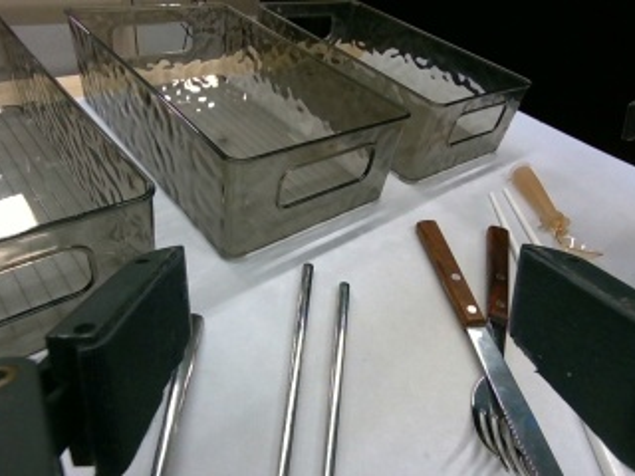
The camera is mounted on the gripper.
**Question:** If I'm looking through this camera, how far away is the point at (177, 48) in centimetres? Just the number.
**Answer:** 43.8

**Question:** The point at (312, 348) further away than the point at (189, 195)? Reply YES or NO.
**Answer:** NO

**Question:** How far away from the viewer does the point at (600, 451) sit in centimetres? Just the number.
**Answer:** 21.9

